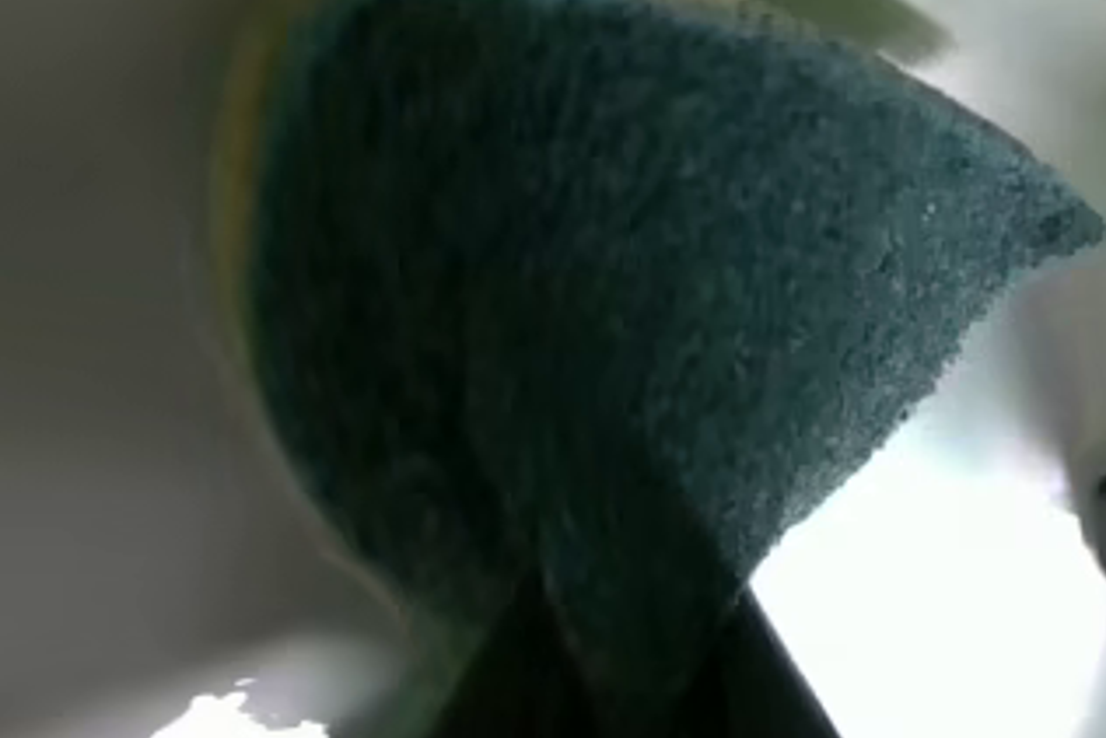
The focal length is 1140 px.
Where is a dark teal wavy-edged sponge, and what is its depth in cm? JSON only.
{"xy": [628, 239], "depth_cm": 10.1}
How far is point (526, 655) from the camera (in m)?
0.075
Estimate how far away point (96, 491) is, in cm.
9.7
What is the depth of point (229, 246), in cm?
9.6
